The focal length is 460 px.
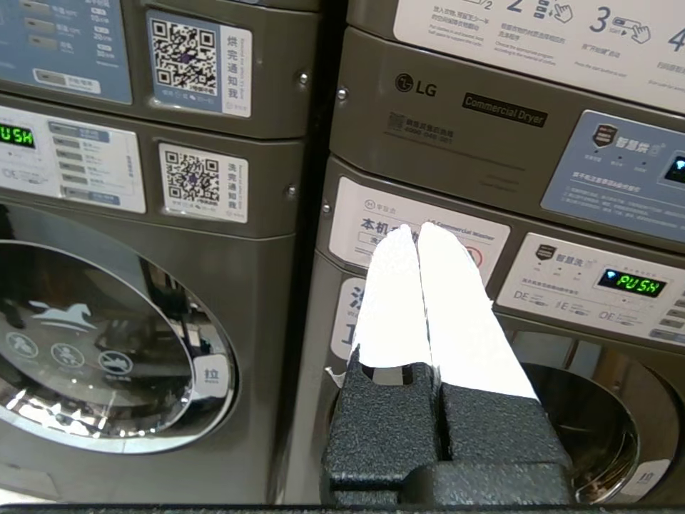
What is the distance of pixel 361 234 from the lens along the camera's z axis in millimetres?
537

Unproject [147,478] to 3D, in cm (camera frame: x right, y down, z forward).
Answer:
(-40.3, 46.0, 99.5)

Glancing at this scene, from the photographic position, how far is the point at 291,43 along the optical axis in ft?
1.51

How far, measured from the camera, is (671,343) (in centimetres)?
53.8

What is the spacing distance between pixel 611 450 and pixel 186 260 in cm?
70.6

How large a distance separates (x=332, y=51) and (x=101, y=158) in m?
0.28

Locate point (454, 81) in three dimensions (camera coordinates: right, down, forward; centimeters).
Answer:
(10.2, -15.9, 41.2)

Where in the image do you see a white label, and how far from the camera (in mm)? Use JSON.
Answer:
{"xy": [355, 205], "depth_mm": 520}

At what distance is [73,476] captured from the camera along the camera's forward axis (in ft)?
3.36

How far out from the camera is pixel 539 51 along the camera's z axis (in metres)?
0.38

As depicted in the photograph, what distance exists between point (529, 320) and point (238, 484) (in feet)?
2.42

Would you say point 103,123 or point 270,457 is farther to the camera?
point 270,457

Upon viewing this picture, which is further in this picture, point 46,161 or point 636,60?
point 46,161

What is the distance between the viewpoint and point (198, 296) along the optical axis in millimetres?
667

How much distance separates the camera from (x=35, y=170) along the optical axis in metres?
0.56

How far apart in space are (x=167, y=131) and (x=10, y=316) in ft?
1.52

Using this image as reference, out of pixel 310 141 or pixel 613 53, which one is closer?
pixel 613 53

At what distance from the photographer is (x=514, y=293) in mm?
532
